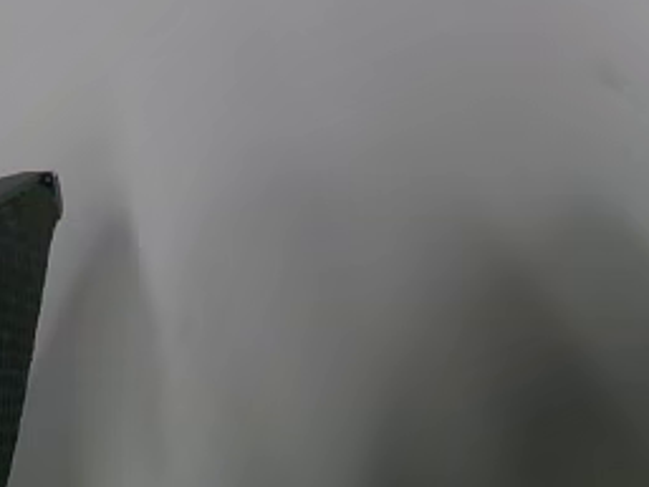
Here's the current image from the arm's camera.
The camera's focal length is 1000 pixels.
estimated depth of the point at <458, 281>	4.5 inches
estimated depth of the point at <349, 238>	4.6 inches
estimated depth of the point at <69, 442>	4.2 inches
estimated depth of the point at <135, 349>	4.4 inches
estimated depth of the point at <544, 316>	4.4 inches
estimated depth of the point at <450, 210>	4.7 inches
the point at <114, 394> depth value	4.3 inches
